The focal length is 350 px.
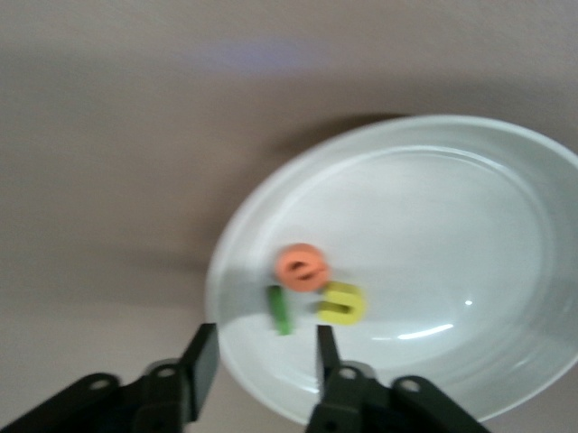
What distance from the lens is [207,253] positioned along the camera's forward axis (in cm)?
18.7

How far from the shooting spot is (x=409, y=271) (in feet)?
0.613

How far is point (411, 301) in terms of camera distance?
0.645 feet

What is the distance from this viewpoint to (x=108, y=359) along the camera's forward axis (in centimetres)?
22.3

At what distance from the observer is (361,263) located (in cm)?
18.5

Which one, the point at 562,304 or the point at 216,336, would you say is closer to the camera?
the point at 216,336

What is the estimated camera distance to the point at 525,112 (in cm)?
15.3

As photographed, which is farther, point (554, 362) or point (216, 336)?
point (554, 362)

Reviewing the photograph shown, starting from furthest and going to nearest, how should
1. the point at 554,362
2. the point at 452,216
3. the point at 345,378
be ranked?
the point at 554,362
the point at 452,216
the point at 345,378

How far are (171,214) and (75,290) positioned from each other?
0.262 feet

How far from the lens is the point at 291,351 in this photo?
0.688 ft

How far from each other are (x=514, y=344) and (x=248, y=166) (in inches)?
7.21

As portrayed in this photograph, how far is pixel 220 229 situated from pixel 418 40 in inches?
4.88

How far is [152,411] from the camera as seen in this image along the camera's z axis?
0.299 ft

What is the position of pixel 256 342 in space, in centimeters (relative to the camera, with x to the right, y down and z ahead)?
(-2.0, 7.2, 20.1)

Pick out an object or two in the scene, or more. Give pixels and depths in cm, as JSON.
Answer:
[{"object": "round beige plate", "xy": [505, 217], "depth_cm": 17.1}]

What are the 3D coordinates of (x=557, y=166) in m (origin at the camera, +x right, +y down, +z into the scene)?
(0.110, -0.021, 0.143)

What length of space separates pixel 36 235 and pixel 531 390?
0.286 metres
